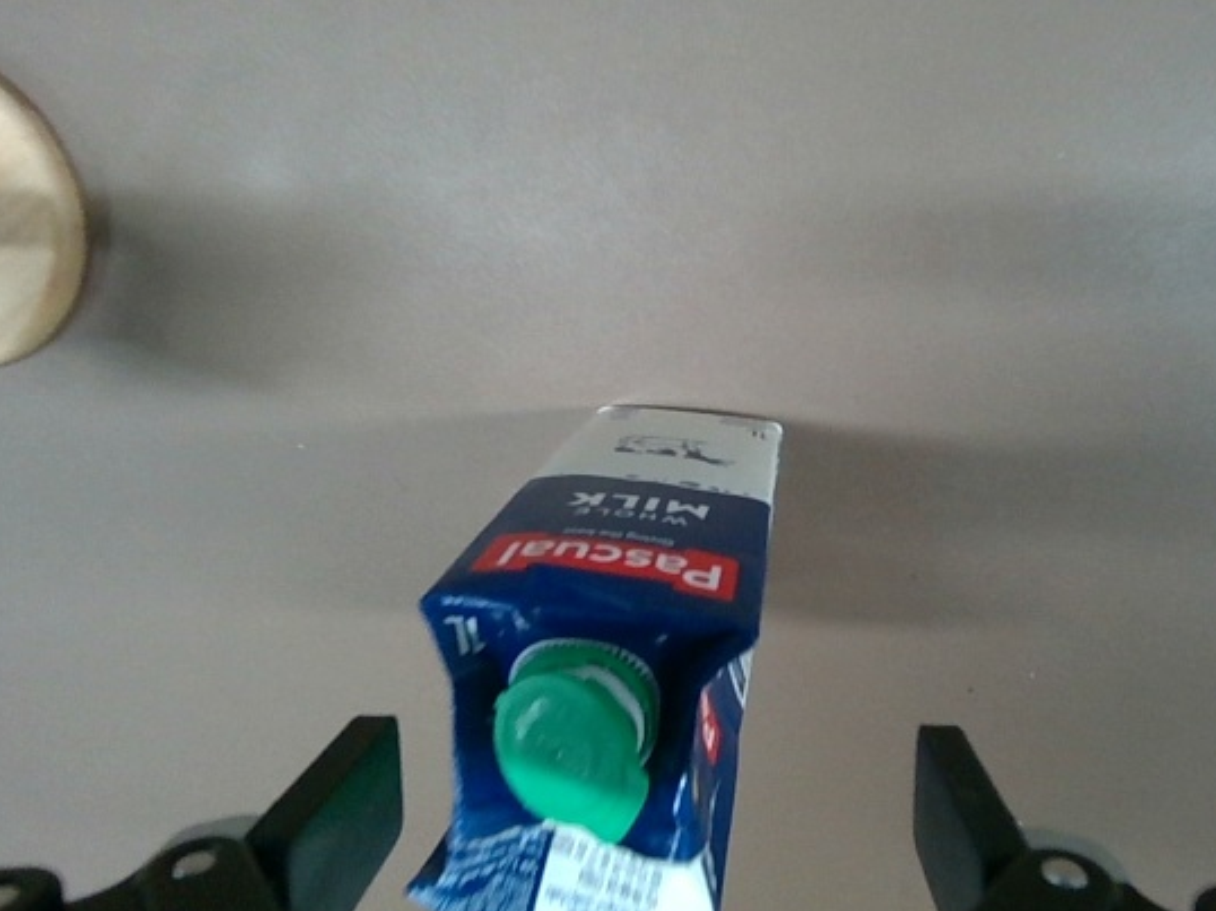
Find the depth of the green cap.
(A) 7.7 cm
(B) 32.8 cm
(C) 67.7 cm
(D) 15.9 cm
Answer: (D) 15.9 cm
How far should the jaws open to grab the green cap?
(A) 0.8 cm
(B) 0.4 cm
(C) 1.5 cm
(D) 2.9 cm
Answer: (D) 2.9 cm
